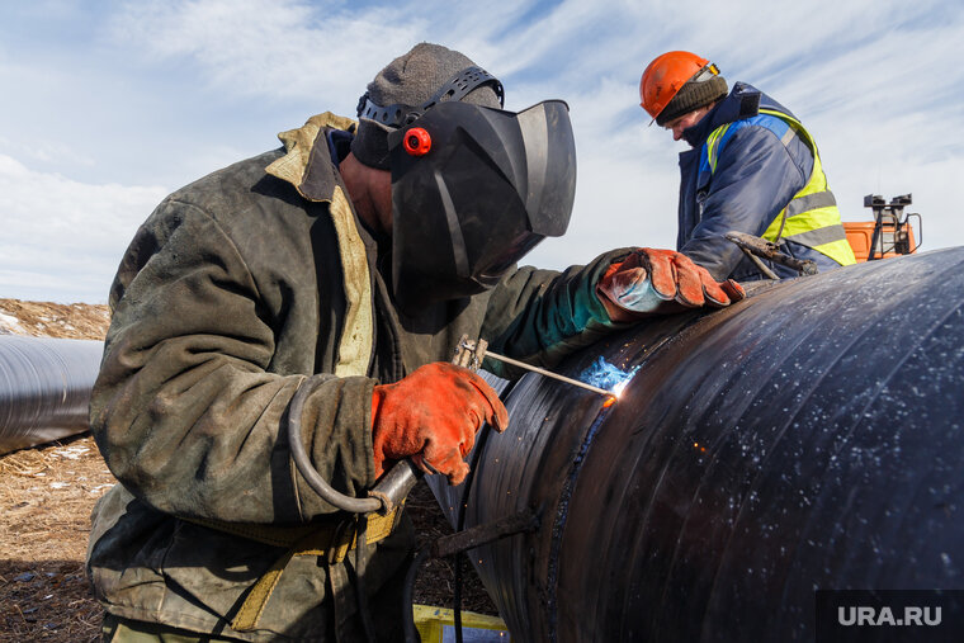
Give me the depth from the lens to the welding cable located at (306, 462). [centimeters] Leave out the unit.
99.2
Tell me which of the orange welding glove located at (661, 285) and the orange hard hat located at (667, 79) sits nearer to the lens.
orange welding glove
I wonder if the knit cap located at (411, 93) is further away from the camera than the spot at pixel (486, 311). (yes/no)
No.
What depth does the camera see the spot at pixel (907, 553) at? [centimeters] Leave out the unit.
67.7
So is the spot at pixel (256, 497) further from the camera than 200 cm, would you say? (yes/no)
No.
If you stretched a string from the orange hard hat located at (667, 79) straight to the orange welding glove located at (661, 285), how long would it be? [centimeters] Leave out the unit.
155.3
